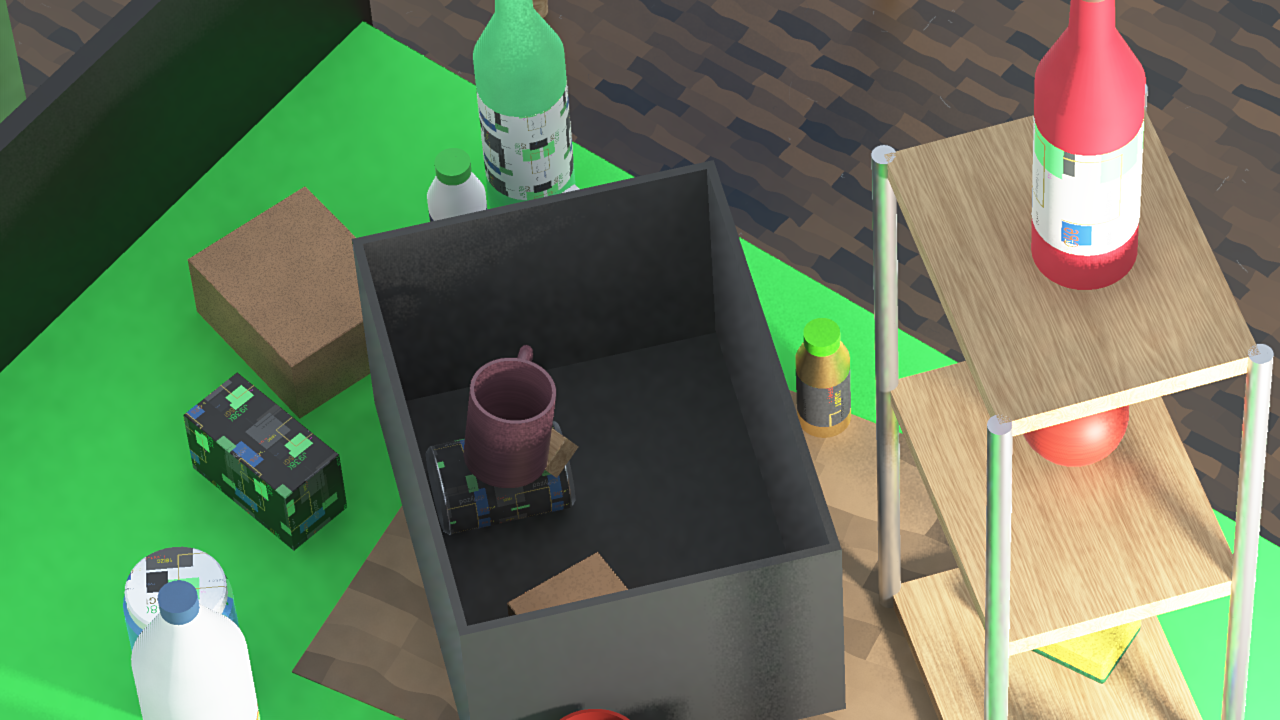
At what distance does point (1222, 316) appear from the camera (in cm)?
381.5

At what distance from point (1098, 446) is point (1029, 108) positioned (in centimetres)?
168.2

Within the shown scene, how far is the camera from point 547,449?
430.8cm

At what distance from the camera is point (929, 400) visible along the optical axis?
412.4cm

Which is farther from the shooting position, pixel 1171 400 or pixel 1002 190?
pixel 1171 400

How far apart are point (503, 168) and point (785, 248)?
1.057 metres

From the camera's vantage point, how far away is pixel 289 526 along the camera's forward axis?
14.430 ft

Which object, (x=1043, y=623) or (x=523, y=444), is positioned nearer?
(x=1043, y=623)

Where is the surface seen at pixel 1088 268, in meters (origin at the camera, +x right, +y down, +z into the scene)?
(0.317, -0.065, 3.815)

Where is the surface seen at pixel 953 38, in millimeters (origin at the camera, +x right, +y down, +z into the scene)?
(334, -342, 5746)

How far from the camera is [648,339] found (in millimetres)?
4522

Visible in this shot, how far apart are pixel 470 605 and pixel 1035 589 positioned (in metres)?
0.566

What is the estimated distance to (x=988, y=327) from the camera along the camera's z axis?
3819mm

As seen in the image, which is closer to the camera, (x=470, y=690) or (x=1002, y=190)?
(x=1002, y=190)

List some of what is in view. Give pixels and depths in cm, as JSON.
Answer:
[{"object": "bottle", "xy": [823, 380], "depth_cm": 440.6}]

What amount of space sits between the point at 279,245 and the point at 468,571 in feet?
1.111

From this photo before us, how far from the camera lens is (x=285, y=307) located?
14.722ft

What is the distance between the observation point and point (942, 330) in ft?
18.079
